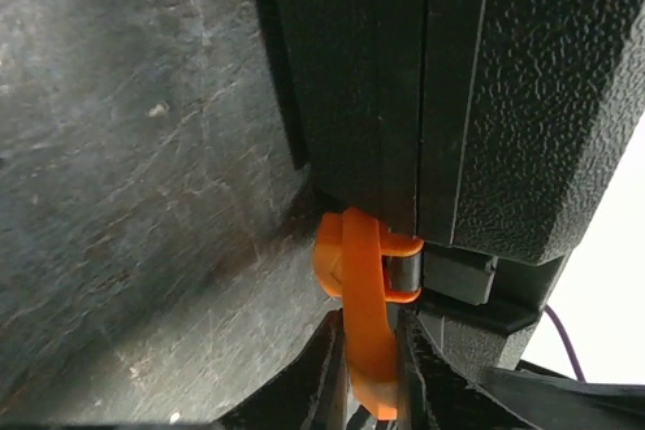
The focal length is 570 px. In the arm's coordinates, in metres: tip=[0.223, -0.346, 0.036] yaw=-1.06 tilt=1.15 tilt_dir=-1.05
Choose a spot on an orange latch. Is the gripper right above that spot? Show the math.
Orange latch: pixel (354, 242)
Where the gripper would land: (373, 323)
Offset right in the picture ≈ 0.004 m
Offset up in the picture ≈ 0.024 m
Picture right, in the arm's axes = (cos(yaw), sin(yaw)) = (cos(-1.06), sin(-1.06)) = (0.489, -0.872)
Picture up, in the arm's axes = (-sin(yaw), cos(yaw)) = (0.872, 0.489)
Move = offset right × picture right + offset up × picture up = 0.004 × (0.489, -0.872) + 0.024 × (0.872, 0.489) = (0.023, 0.008) m
Target = tip + move = (0.223, -0.346) + (0.023, 0.008) = (0.246, -0.338) m
Length of the move = √(0.023² + 0.008²) = 0.024 m
Lined up (within 0.02 m)? 0.024 ≥ 0.02, so no
